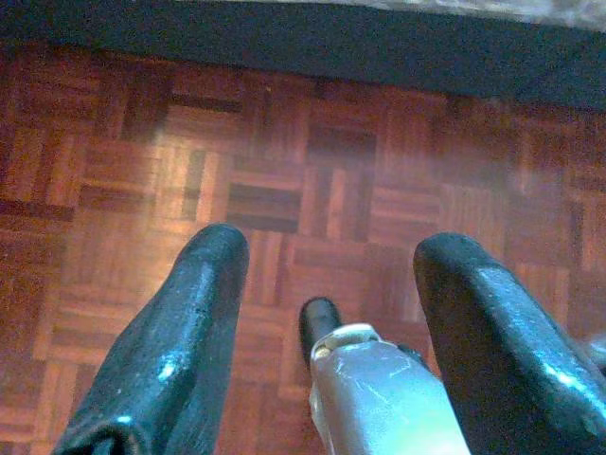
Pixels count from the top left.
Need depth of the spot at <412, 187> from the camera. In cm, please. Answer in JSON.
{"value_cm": 70.0}
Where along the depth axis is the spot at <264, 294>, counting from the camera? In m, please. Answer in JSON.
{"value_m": 0.666}
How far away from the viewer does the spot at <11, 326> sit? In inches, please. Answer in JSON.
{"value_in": 25.3}
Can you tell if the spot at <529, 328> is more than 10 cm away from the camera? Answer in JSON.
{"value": false}
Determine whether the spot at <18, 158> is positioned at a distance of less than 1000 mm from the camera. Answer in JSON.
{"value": true}
